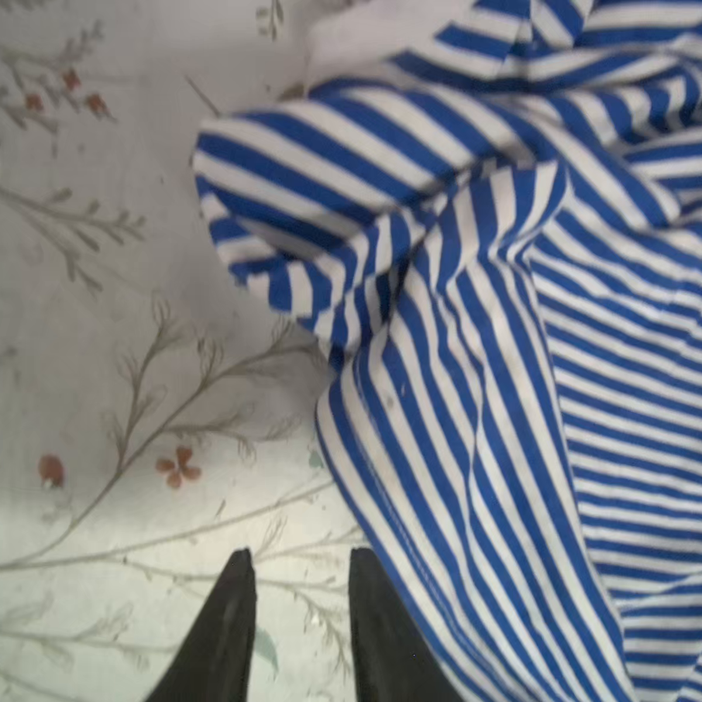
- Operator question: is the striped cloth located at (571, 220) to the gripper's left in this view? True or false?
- false
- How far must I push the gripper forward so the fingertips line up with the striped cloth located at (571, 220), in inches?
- about 2.1 inches
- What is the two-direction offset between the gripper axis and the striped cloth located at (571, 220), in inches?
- right: 3.0 inches / up: 2.7 inches
